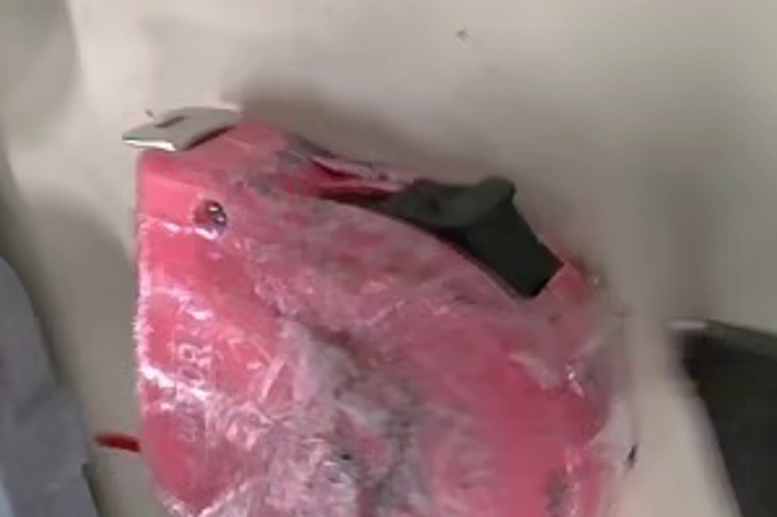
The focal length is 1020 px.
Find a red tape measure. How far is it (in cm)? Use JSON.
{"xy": [380, 435], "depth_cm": 10.2}
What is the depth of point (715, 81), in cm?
9.2
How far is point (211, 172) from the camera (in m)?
0.109
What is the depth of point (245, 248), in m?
0.106
